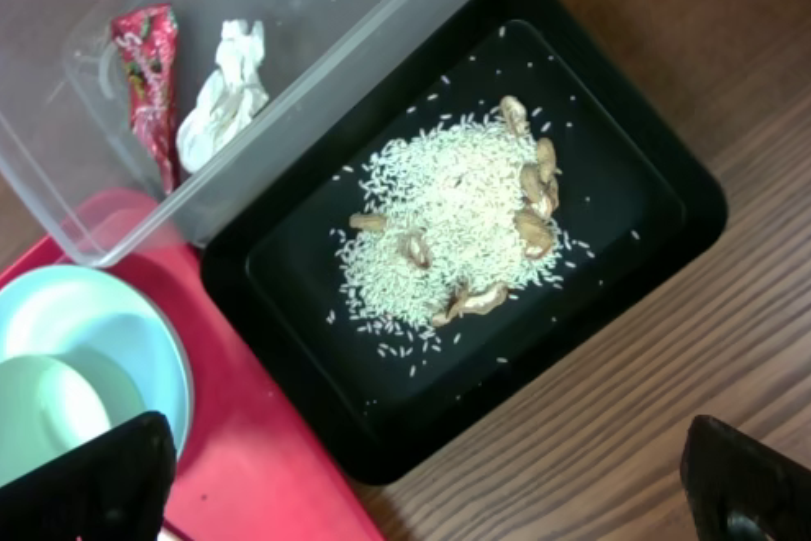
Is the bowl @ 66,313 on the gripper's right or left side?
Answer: left
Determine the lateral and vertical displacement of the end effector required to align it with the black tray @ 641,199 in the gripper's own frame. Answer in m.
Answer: 0.126m to the right and 0.035m down
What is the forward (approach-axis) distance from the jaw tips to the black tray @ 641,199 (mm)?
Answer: 228mm
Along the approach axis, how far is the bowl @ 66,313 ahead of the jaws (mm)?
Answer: 259mm
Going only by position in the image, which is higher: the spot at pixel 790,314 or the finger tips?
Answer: the spot at pixel 790,314
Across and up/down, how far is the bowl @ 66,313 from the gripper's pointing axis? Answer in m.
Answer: 0.268m to the left and 0.136m down
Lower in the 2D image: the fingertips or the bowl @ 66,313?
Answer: the fingertips
